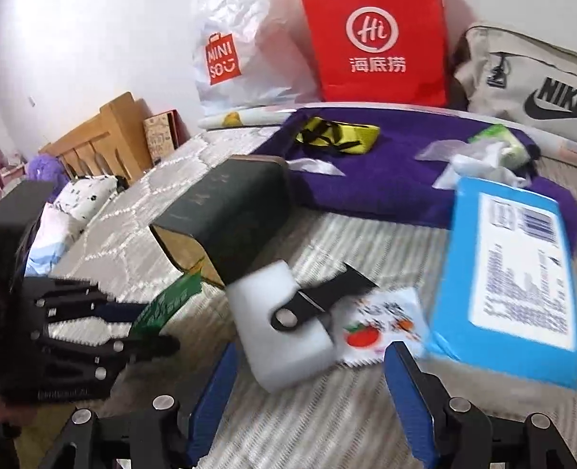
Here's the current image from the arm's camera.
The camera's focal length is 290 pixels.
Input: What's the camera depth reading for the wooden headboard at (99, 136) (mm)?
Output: 987mm, roughly.
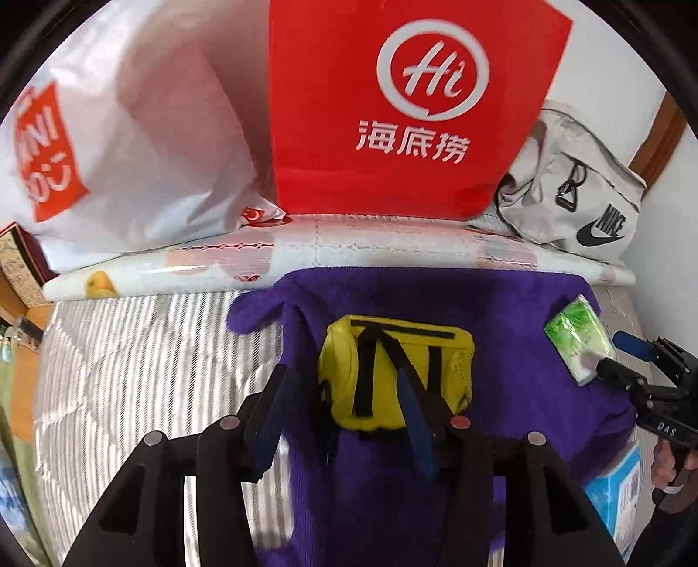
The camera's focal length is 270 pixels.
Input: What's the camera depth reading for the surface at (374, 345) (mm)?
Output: 167mm, roughly.
